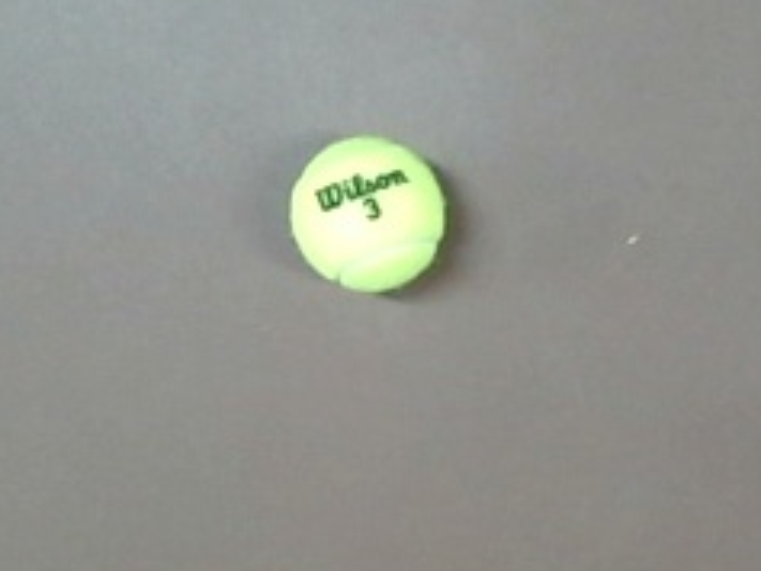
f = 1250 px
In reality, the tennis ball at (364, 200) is 6.7 cm wide.
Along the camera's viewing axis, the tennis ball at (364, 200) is 54.1 cm out.
